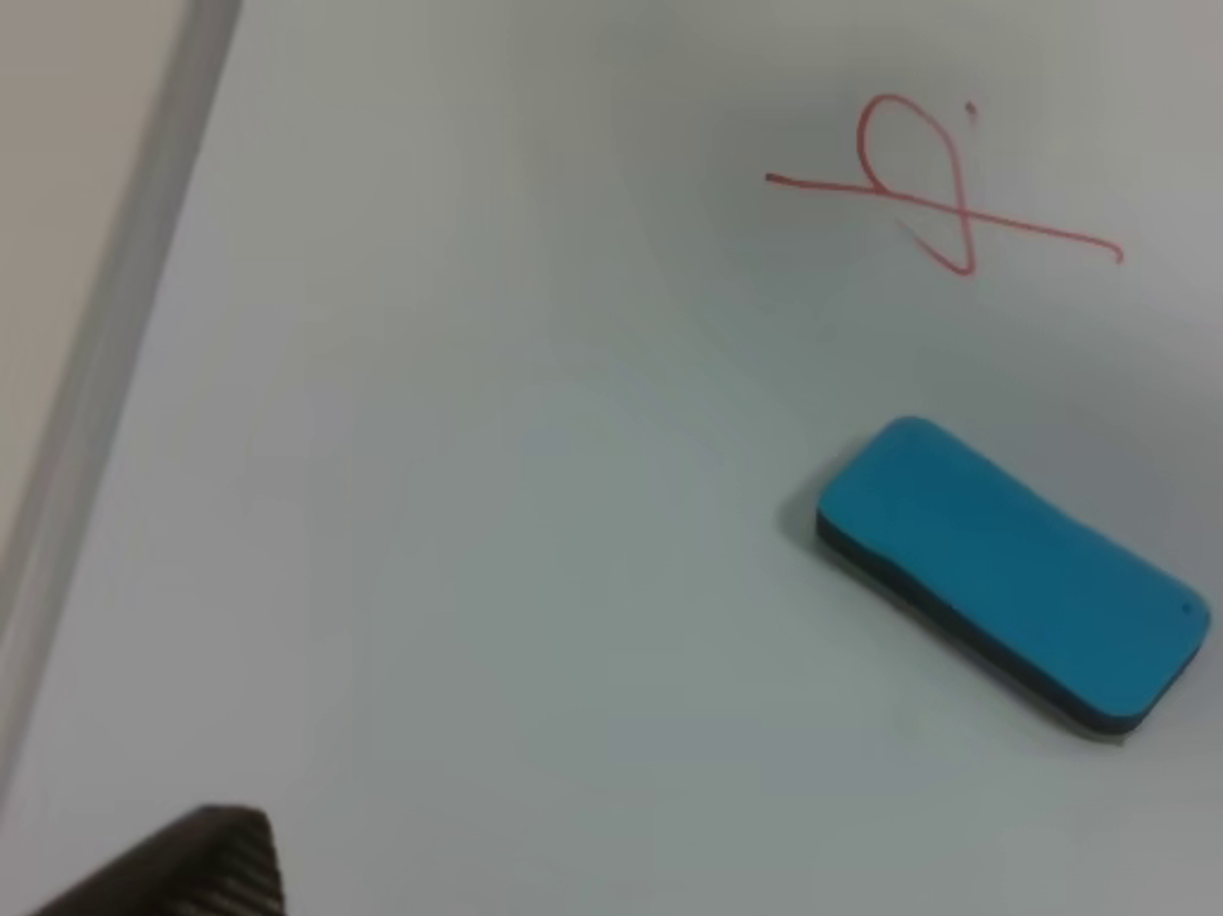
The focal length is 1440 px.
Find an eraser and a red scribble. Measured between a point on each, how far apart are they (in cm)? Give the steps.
Eraser: pixel (1050, 600), depth ≈ 39.6 cm
Red scribble: pixel (874, 189), depth ≈ 47.6 cm
Gap in the image plane ≈ 13.9 cm
Depth gap = 47.6 - 39.6 = 8.0 cm
Straight-line distance = sqrt(gap in the image plane^2 + depth gap^2) = sqrt(13.9^2 + 8.0^2) = 16.0 cm
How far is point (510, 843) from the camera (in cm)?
38.1
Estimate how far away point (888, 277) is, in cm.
46.1
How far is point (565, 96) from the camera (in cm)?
48.6
